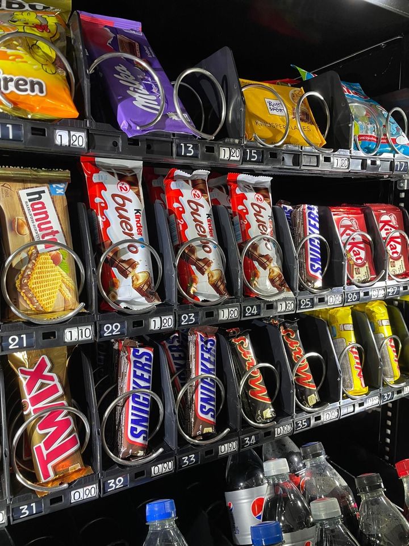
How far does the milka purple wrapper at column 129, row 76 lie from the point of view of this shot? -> Close to 59.2 cm.
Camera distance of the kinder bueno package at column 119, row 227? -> 60.1 cm.
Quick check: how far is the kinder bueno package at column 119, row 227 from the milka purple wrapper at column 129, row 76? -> It comes to 14.5 cm.
